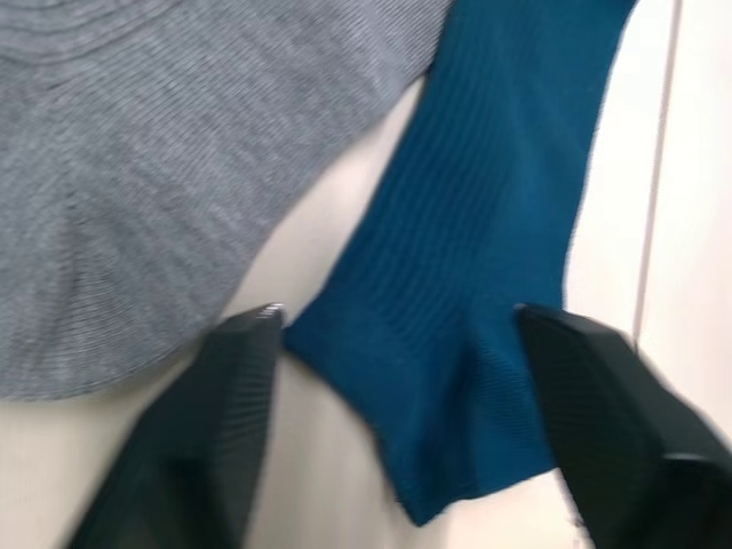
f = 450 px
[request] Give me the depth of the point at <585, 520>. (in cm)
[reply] 8 centimeters
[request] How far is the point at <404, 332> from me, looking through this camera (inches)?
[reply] 4 inches
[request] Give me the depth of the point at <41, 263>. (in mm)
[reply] 70 millimeters
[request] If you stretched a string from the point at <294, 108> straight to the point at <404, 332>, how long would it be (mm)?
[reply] 58 millimeters
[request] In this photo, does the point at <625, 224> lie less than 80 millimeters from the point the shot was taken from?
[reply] no
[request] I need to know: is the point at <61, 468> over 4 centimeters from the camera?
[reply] yes
